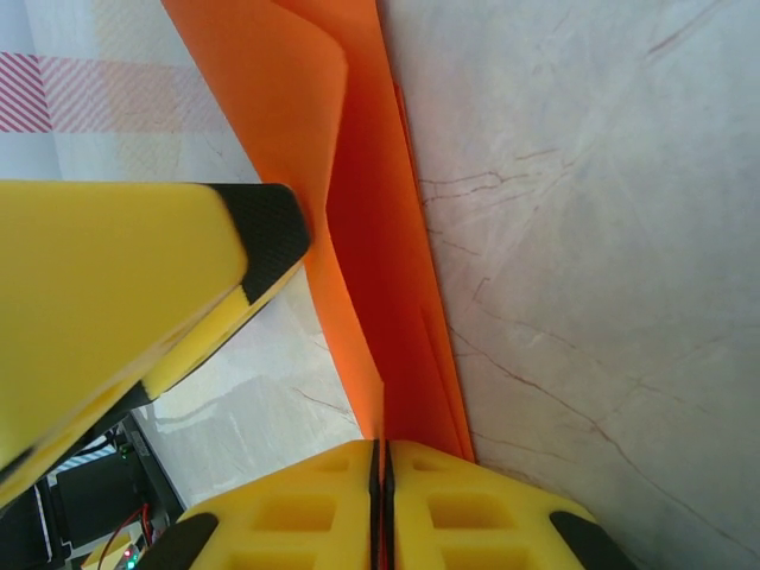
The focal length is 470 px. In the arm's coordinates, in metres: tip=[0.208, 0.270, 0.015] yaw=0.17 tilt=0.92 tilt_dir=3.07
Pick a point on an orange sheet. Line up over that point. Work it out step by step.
Orange sheet: pixel (297, 70)
Where the gripper would land: (409, 448)
Gap right in the image: about -0.024 m
Gap up in the image: about 0.076 m
Image right, in the arm's axes = (cos(yaw), sin(yaw)) = (cos(0.17), sin(0.17)) = (0.986, 0.169)
Image up, in the arm's axes = (-sin(yaw), cos(yaw)) = (-0.169, 0.986)
Move = gap right * image right + gap up * image up = -0.024 * (0.986, 0.169) + 0.076 * (-0.169, 0.986) = (-0.037, 0.071) m
New position = tip + move = (0.208, 0.270) + (-0.037, 0.071) = (0.171, 0.341) m
Length of the move = sqrt((-0.037)^2 + 0.071^2) = 0.080 m
Already lined up (within 0.02 m)? 0.080 >= 0.02, so no
